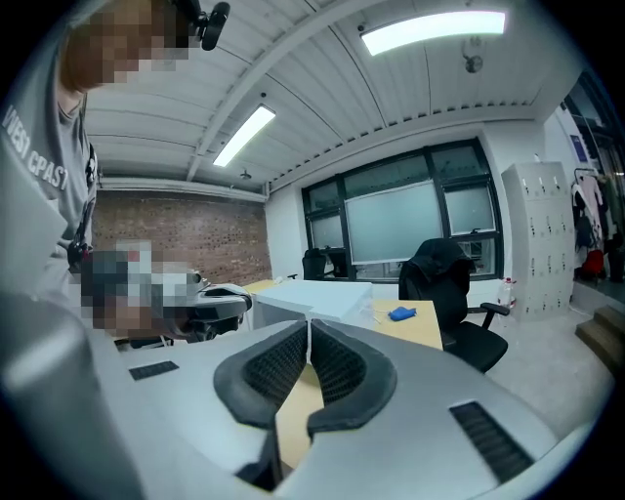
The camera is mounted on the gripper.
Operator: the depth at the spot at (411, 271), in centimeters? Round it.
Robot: Roughly 91 centimeters
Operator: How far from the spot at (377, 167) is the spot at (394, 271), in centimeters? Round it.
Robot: Roughly 204 centimeters
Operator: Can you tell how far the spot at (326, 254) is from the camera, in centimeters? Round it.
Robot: Roughly 323 centimeters
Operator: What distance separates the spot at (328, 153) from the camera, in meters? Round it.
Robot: Roughly 2.55 meters
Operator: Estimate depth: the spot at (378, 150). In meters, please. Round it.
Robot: Roughly 2.11 meters
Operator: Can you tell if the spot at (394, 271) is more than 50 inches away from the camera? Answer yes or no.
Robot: Yes
